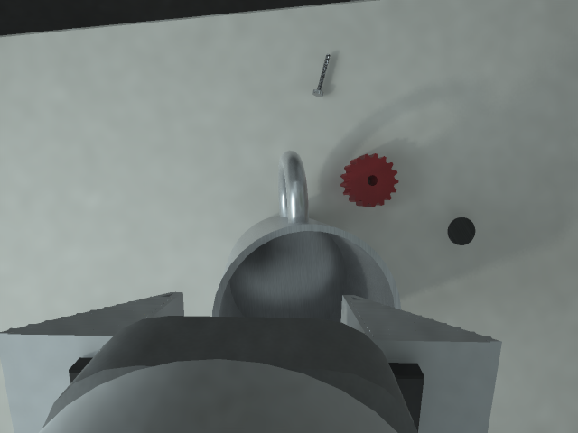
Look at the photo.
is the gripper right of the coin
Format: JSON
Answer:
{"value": false}
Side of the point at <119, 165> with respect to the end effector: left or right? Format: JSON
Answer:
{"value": "left"}
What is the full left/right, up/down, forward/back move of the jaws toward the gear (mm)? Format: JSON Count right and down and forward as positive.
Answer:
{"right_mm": 66, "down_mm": -35, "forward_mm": 111}
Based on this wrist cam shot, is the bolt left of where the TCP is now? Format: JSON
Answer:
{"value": false}
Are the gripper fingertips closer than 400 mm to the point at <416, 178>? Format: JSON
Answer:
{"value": true}
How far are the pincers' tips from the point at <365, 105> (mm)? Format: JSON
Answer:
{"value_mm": 170}
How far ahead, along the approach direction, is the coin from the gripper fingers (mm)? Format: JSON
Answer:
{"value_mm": 124}
